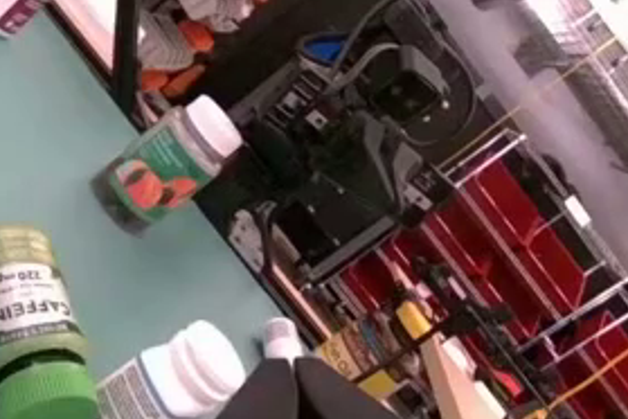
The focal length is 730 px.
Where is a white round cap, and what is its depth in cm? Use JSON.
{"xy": [217, 129], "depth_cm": 56.8}
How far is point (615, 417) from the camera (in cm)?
388.3
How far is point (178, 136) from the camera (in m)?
0.556
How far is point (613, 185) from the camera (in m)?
3.955
